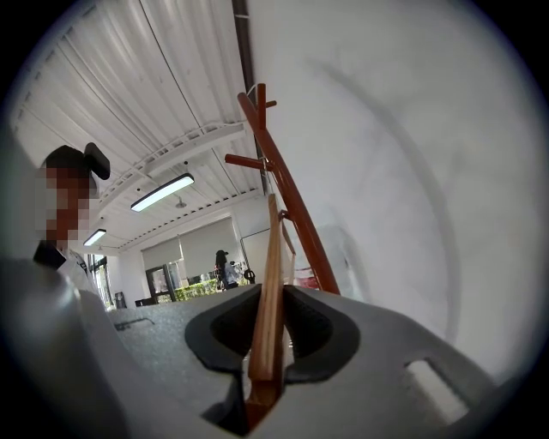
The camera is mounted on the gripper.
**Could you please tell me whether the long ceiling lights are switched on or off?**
The long ceiling lights are switched on.

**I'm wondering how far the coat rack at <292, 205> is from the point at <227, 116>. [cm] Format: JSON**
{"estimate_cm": 175.1}

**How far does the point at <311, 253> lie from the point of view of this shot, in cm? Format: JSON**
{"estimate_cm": 20.4}

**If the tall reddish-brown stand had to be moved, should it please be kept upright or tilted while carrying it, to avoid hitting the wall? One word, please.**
Upright

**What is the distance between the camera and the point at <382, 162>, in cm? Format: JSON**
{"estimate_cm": 23.9}

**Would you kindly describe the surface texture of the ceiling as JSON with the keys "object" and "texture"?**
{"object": "ceiling", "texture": "ribbed"}

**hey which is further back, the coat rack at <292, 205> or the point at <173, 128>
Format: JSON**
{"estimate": "point at <173, 128>"}

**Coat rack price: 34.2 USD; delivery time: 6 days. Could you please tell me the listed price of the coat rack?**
The coat rack is listed at 34.2 USD.

